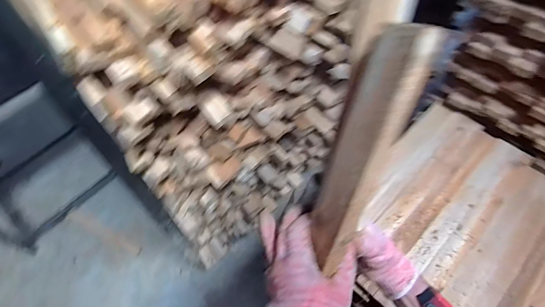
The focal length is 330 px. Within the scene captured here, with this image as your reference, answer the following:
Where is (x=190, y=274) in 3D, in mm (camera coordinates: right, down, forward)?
(-350, 517, 1418)

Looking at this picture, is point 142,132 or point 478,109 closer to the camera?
point 142,132

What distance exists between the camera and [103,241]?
1531 millimetres

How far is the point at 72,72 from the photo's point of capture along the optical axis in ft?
1.71

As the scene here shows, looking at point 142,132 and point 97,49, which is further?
point 142,132

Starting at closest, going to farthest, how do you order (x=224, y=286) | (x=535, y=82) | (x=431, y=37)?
(x=431, y=37), (x=535, y=82), (x=224, y=286)

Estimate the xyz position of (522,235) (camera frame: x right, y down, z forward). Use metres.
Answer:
(0.508, 0.166, 0.674)

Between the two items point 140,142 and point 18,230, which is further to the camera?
point 18,230

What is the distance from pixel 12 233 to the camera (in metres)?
1.46

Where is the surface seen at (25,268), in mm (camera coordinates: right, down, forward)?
(-1145, 534, 1533)

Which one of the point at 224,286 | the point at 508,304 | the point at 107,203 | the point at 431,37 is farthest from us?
the point at 107,203

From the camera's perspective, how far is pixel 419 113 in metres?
0.92

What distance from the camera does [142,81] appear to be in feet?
1.85

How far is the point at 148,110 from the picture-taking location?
59.2 cm

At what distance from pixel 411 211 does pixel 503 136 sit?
31.2cm

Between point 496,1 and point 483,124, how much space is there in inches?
11.73

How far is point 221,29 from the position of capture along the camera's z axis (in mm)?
606

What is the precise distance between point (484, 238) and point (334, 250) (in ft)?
1.62

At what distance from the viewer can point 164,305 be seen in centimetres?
136.1

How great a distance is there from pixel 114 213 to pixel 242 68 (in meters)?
1.19

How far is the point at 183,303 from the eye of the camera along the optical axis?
1360 millimetres

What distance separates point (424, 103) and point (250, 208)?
650 millimetres

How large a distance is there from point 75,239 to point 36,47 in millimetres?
1354
